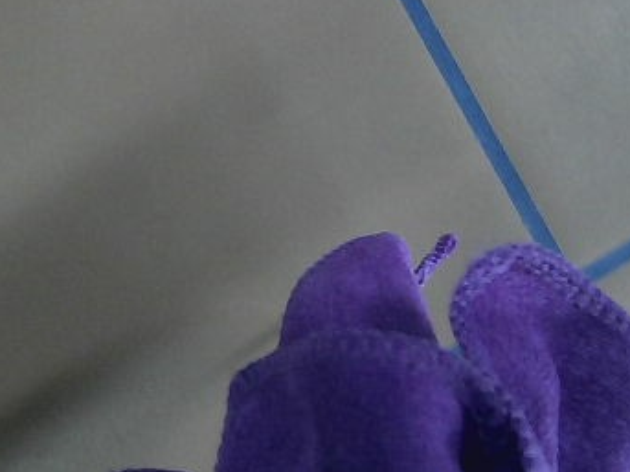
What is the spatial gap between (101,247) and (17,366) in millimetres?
69

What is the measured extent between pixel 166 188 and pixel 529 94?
0.196m

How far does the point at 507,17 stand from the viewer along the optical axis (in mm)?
444

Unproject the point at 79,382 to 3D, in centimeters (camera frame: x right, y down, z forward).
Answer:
(-11.3, 7.1, 42.4)

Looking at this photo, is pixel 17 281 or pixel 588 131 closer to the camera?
pixel 17 281

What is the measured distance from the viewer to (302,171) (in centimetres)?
43.4

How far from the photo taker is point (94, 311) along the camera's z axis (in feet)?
1.392

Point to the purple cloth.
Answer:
(405, 471)

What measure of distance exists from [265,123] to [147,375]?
5.42 inches

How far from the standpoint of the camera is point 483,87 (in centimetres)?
44.3

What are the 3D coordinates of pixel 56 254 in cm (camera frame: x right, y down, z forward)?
(-12.5, 0.9, 42.2)

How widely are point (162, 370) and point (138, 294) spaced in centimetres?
3.9

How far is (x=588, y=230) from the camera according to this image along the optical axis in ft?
1.471

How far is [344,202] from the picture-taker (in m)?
0.436

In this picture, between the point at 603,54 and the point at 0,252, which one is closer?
the point at 0,252

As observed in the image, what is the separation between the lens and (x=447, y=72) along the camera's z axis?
44.1cm

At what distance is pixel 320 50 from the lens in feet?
1.425
